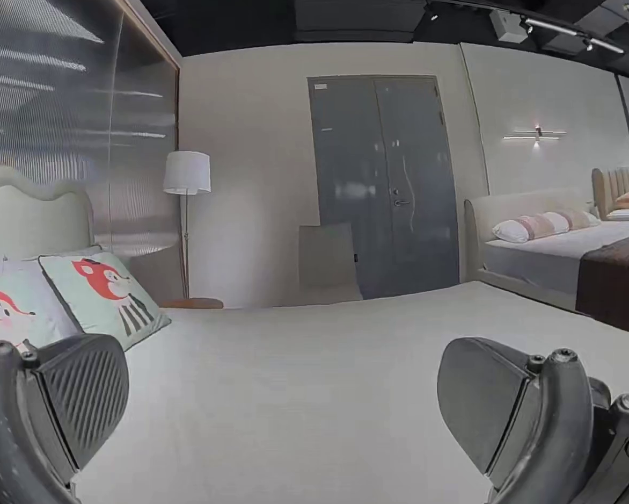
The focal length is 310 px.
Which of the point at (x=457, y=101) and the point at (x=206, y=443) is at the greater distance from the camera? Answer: the point at (x=457, y=101)
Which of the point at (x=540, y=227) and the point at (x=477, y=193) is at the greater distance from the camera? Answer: the point at (x=477, y=193)
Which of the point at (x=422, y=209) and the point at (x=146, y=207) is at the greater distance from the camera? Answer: the point at (x=422, y=209)
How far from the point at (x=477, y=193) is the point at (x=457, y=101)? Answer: 1.04 metres
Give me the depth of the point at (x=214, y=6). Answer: 2.60 metres
